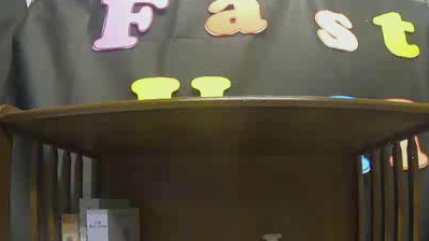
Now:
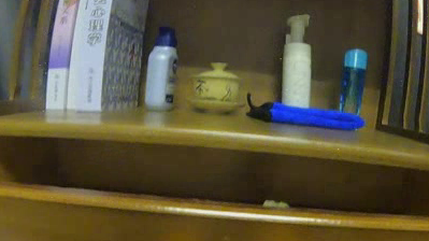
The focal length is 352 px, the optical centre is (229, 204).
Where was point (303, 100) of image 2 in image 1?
out of view
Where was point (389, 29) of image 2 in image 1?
[357, 209]
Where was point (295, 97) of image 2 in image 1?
out of view
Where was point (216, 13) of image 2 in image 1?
[200, 223]
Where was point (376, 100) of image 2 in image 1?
out of view
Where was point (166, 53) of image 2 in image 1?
out of view
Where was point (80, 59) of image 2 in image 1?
out of view
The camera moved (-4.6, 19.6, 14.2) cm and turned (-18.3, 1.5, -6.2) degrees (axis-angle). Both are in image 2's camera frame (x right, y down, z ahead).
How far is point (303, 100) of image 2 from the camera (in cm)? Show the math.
Match in image 1: out of view, so can't triangulate
Depth by eye ≈ 49.6 cm
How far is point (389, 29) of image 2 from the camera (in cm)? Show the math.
Match in image 1: (357, 209)
Lens distortion: too large to triangulate
Depth by eye ≈ 51.4 cm
